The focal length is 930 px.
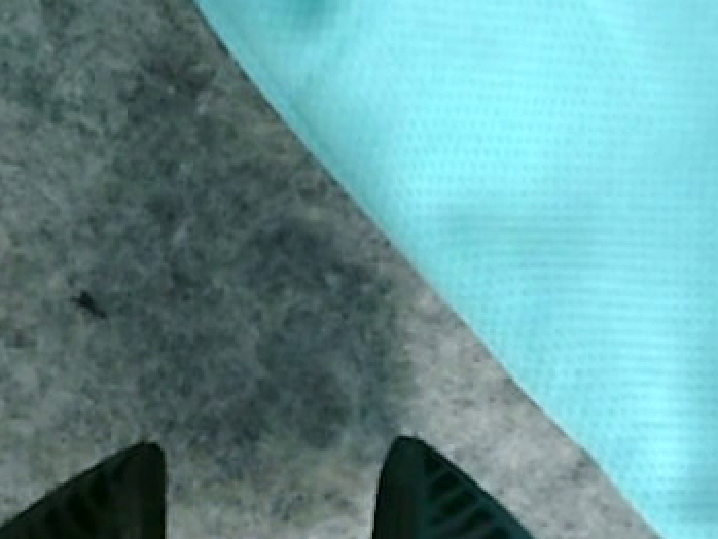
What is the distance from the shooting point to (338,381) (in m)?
0.14

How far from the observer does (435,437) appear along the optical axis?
139mm

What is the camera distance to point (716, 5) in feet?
0.49

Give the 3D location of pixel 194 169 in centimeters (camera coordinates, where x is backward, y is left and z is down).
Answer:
(-13.4, 2.4, -1.5)

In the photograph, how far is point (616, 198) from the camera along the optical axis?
14.3cm

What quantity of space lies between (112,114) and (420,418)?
0.06 m

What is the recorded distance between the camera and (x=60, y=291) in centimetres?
12.9

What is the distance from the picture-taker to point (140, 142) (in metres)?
0.13

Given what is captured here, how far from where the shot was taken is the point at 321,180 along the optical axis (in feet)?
0.45

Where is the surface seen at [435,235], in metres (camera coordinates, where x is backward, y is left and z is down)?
(-0.137, -0.011, -0.005)

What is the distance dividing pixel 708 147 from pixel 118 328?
0.09m

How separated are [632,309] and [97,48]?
86 mm

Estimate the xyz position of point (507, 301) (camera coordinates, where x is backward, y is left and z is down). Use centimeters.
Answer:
(-13.8, -2.1, 0.5)

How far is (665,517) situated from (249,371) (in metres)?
0.06

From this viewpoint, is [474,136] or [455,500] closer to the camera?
[455,500]

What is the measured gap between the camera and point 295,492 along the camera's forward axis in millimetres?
135

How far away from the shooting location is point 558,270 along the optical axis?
0.14m

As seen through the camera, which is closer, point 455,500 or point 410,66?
point 455,500

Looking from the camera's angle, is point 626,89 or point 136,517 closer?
point 136,517

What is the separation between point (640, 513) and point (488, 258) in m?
0.04
